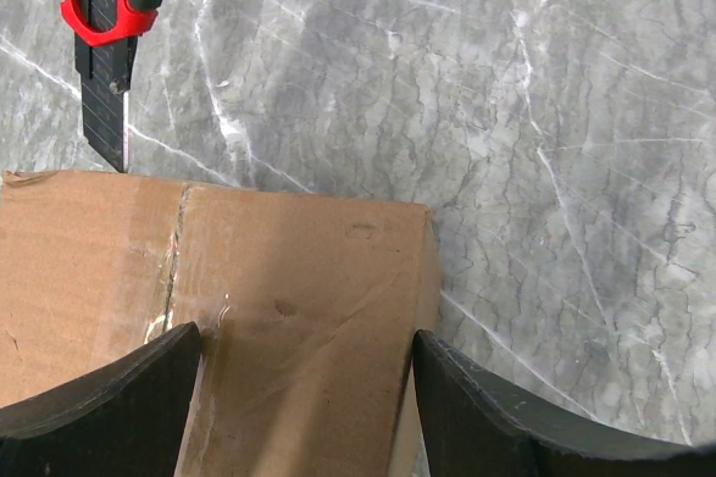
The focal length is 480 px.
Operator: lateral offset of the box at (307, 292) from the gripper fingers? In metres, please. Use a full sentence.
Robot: In the left-right direction, the box is displaced from the claw by 0.001 m to the right.
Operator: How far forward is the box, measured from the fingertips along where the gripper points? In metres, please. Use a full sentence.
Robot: The forward offset of the box from the gripper's fingertips along the gripper's axis is 0.008 m.
